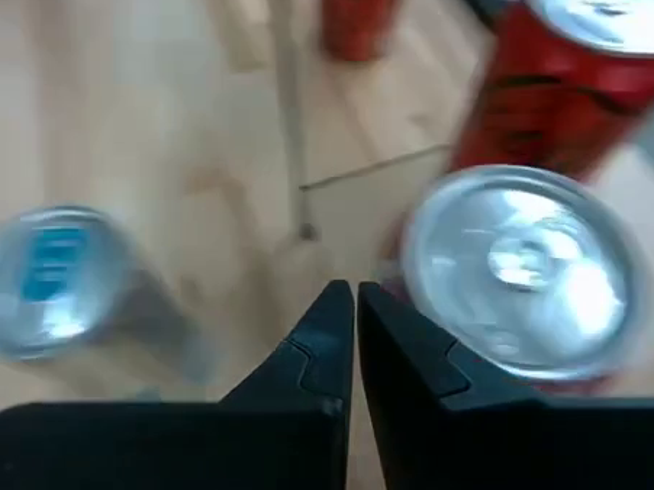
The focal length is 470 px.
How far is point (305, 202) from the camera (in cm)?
26.3
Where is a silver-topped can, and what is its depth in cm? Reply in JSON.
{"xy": [519, 266], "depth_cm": 10.8}
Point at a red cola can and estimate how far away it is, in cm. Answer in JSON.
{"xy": [603, 26], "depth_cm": 14.9}
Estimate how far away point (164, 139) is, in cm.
34.2
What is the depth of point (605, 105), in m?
0.15
